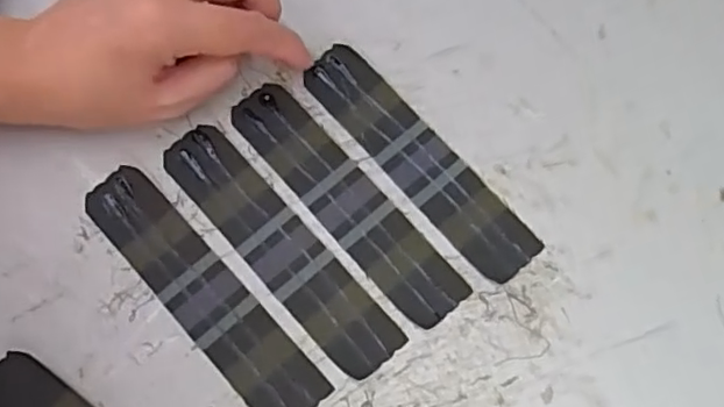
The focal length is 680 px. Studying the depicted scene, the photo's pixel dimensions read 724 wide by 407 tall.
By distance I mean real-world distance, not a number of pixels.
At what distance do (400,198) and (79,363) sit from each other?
15.9 cm

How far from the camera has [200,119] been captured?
330 millimetres

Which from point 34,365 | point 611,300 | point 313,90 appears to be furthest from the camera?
point 313,90

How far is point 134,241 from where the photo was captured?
12.24 inches

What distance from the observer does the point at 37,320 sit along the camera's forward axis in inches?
11.70

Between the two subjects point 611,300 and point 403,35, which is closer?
point 611,300

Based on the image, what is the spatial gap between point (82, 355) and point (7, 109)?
11.3 centimetres

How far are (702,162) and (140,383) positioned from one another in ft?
0.926

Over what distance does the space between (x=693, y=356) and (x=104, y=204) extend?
10.78 inches

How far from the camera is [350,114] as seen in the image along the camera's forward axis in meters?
0.335

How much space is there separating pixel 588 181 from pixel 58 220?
0.808 feet

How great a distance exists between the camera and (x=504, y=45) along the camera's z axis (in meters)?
0.350

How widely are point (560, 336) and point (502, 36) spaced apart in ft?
0.503

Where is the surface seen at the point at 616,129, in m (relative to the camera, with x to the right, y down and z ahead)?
(0.125, -0.036, 0.337)

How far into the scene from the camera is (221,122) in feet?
1.082

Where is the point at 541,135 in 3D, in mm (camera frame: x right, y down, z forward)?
(87, -33, 331)

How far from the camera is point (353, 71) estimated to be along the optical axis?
0.339m

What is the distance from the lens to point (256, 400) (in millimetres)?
291

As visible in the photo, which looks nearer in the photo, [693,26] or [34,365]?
[34,365]

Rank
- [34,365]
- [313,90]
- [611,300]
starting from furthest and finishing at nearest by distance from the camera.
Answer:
[313,90]
[611,300]
[34,365]

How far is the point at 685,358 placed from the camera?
0.987 ft

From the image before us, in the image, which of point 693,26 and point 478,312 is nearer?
point 478,312

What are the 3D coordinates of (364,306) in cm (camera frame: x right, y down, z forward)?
(0.1, 4.6, 30.6)
